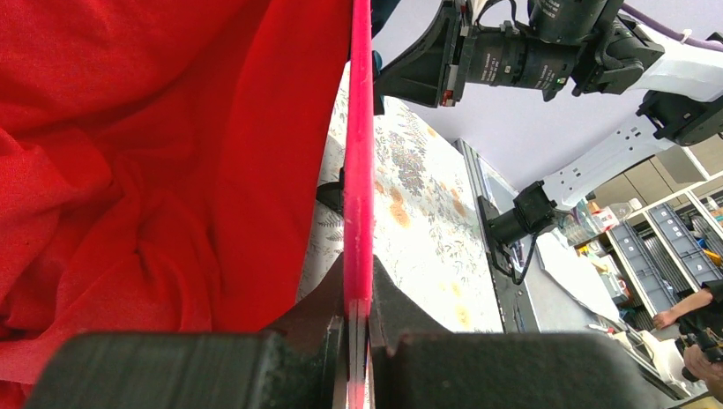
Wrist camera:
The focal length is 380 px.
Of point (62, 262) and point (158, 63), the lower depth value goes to point (62, 262).
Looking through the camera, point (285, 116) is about 23.5 centimeters away.
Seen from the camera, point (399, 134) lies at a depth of 75.2 centimeters.
